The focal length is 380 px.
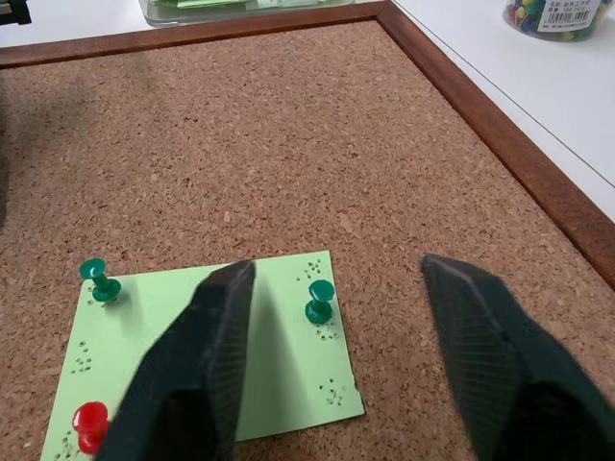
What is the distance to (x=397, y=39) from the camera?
20.3 centimetres

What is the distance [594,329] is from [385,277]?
0.195ft

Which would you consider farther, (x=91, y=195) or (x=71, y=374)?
(x=91, y=195)

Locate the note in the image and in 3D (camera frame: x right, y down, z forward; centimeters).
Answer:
(279, 360), at (-0.6, 3.4, 10.0)

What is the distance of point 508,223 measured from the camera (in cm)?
12.9

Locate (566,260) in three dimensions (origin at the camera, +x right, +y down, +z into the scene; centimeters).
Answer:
(8.4, 0.9, 12.0)

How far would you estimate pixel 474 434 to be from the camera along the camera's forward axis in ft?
0.251

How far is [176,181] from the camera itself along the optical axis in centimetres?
14.0

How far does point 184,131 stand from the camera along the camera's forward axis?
15.8 cm

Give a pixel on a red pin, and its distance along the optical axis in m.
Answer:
[89,423], 0.080 m

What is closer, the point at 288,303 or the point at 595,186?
the point at 288,303

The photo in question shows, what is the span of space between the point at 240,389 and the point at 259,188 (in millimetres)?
73

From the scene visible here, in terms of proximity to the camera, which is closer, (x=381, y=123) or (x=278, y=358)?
(x=278, y=358)

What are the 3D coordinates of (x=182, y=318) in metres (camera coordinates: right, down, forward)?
(-0.026, 0.018, 0.079)

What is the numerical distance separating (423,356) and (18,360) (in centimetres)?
10.8

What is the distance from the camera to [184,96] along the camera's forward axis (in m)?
0.173

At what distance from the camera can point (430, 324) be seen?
0.349 ft

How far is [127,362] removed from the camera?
9.9cm

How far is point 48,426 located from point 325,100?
0.499ft
